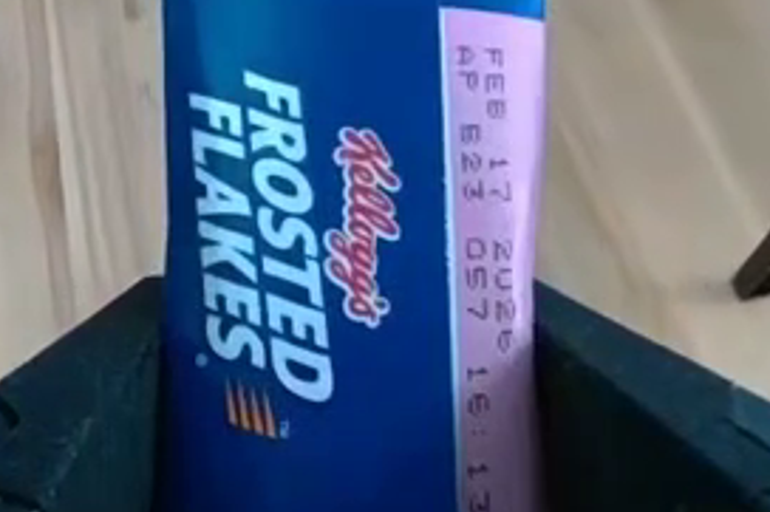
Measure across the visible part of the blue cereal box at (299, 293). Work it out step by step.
Real size: about 3.5 cm
Opposite edges: (168, 291), (527, 298)
Apparent size = sqrt((527 - 168)^2 + (298 - 291)^2) = 359 px
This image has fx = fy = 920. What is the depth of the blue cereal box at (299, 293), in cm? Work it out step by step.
Distance from the camera = focal length * real size / apparent size = 920 * 3.5 / 359 = 9.0 cm
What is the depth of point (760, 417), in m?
0.069
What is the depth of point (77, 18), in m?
0.527
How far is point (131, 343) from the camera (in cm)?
8.6
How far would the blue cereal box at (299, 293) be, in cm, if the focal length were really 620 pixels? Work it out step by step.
Distance from the camera = focal length * real size / apparent size = 620 * 3.5 / 359 = 6.0 cm
